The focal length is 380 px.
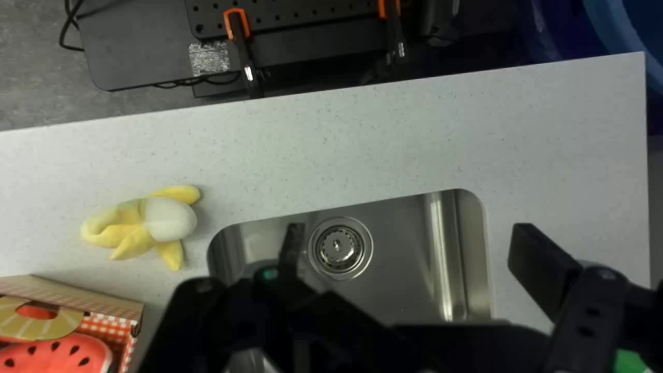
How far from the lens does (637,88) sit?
1.787ft

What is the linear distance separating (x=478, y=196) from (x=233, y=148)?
0.339m

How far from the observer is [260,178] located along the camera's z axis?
0.487 meters

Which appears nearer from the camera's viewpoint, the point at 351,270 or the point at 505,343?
the point at 505,343

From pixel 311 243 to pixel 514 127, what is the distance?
0.373 metres

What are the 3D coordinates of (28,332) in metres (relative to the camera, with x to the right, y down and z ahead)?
(-0.277, 0.131, 0.345)

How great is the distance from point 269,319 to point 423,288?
63.2 centimetres

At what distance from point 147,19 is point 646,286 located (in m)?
0.828

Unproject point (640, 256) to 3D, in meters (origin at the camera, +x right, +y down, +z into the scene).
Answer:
(0.469, 0.105, 0.580)

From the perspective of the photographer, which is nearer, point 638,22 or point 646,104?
point 646,104

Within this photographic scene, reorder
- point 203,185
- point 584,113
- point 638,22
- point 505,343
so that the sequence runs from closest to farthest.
point 505,343 < point 203,185 < point 584,113 < point 638,22

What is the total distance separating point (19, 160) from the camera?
450 mm

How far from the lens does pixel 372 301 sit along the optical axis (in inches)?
27.43

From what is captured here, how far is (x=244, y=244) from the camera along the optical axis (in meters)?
0.634

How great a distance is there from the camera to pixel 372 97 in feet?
1.625

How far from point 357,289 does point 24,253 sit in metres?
0.489

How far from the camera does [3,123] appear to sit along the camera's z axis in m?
1.300

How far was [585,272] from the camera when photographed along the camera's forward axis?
0.117 metres

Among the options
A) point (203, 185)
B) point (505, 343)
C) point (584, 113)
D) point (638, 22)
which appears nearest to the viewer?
point (505, 343)

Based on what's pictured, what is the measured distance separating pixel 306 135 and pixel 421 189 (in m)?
0.172

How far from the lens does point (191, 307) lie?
9.9cm

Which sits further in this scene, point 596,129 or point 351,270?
point 351,270

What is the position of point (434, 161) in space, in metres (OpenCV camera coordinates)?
(0.137, -0.036, 0.516)
